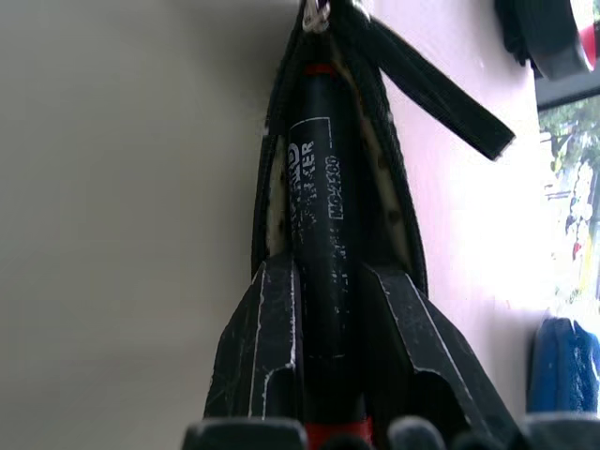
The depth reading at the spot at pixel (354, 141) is 10.4 centimeters.
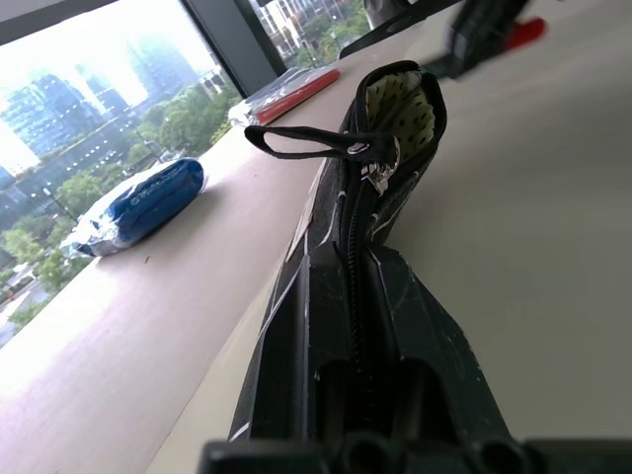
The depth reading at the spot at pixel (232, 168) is 52.9 centimeters.
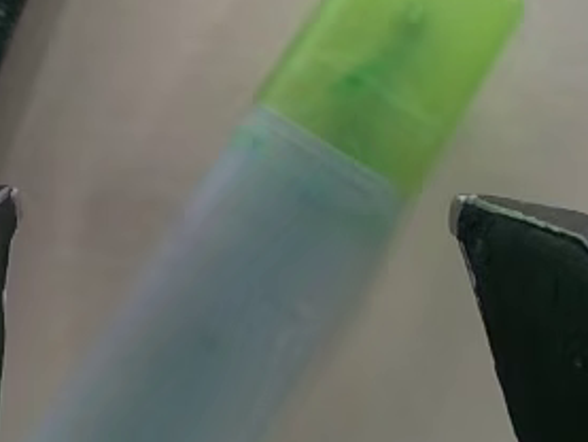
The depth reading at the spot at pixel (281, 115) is 11.9 centimeters.
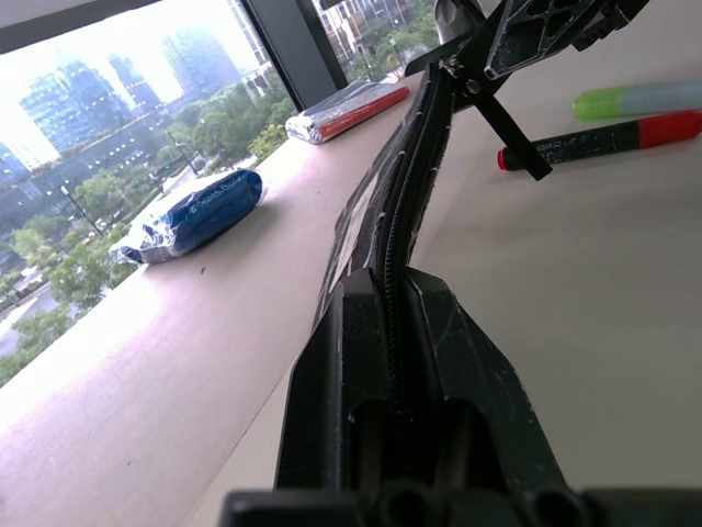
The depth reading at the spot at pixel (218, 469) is 21.7 centimeters.
